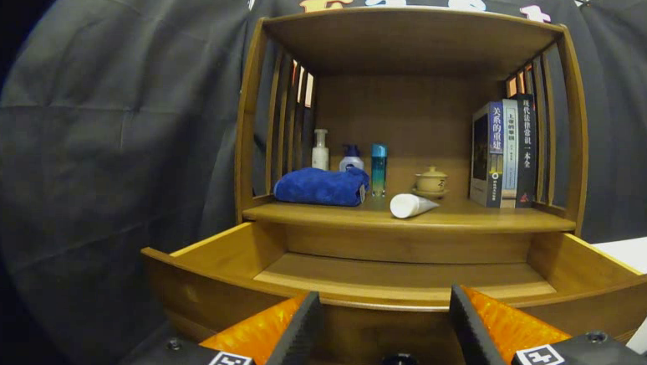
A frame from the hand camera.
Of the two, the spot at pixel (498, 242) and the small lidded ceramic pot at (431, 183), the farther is the small lidded ceramic pot at (431, 183).
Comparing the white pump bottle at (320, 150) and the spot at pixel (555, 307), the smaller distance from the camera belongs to the spot at pixel (555, 307).
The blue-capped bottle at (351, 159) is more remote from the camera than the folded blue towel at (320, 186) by 17 centimeters.
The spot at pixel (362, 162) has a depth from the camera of 70 centimeters.
